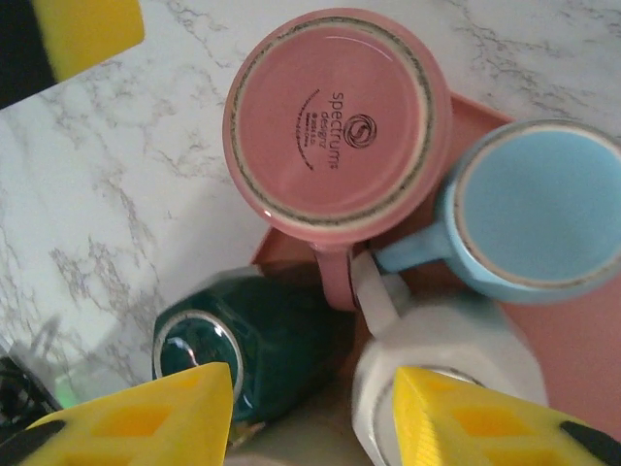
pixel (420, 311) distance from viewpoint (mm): 160
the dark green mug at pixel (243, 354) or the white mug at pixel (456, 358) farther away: dark green mug
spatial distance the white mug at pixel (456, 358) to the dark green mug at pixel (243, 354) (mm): 82
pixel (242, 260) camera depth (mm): 291
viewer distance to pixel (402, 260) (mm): 175
